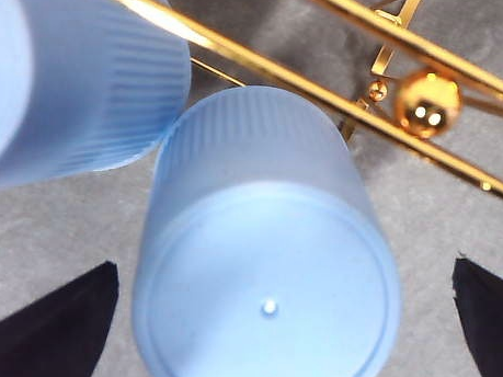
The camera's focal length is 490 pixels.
The cup at (267, 304), left or right of the fingertips, and how much?
0.5 centimetres left

